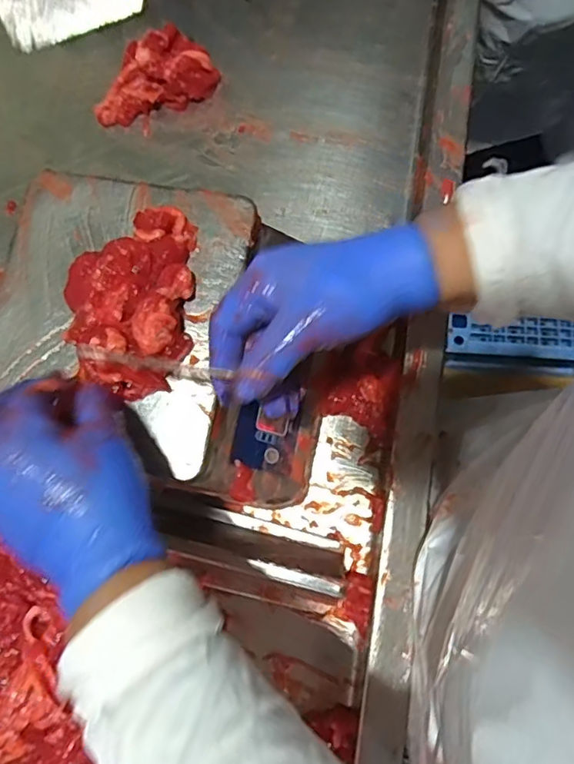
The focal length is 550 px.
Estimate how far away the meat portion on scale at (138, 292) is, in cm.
39.9
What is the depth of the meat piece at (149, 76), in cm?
58.1
